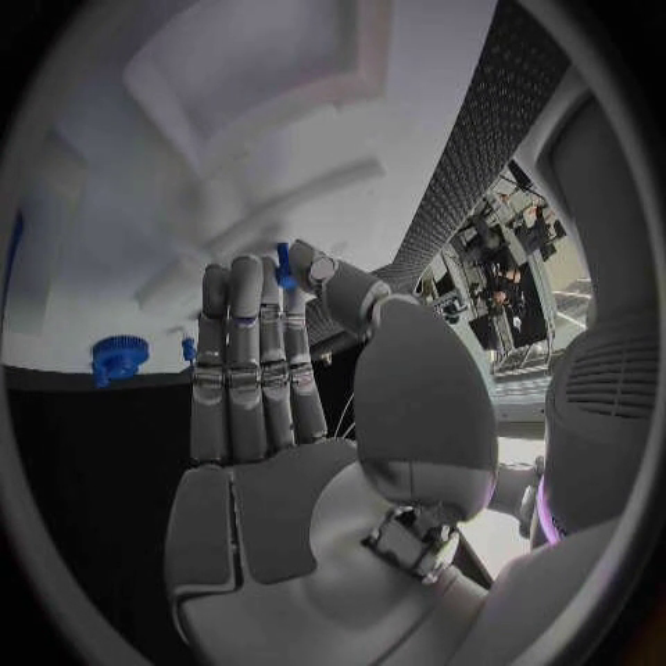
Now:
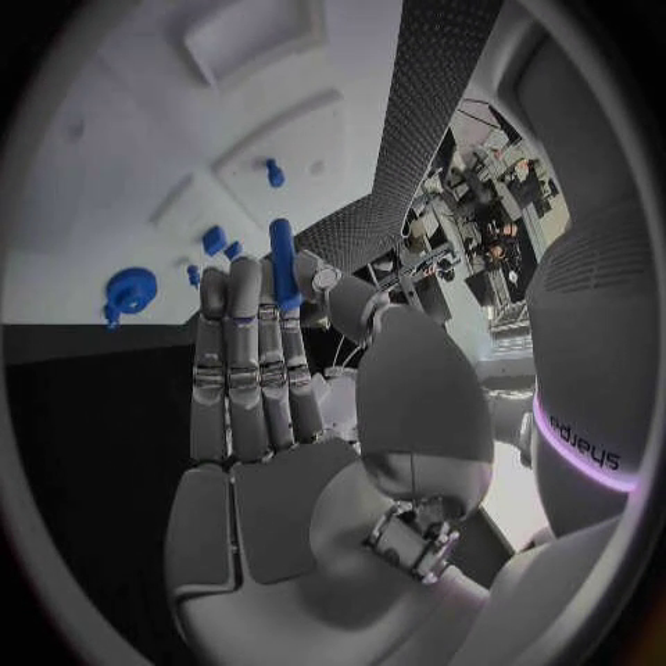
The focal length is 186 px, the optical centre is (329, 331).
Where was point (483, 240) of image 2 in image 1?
[489, 285]
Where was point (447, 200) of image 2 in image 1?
[454, 244]
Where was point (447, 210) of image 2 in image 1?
[454, 253]
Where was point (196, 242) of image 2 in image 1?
[190, 318]
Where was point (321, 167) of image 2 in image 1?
[342, 247]
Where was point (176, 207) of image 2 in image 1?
[167, 287]
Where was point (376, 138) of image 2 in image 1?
[409, 214]
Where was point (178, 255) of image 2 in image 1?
[171, 325]
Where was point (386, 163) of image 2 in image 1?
[412, 234]
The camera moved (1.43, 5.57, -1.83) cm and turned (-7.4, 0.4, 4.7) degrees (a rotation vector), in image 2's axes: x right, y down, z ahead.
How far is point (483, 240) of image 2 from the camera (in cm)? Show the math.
Same point in image 1: (489, 285)
Lens distortion: too large to triangulate
Depth ≈ 194.1 cm
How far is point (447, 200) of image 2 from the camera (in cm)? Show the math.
Same point in image 1: (454, 244)
Lens distortion: too large to triangulate
Depth ≈ 193.0 cm
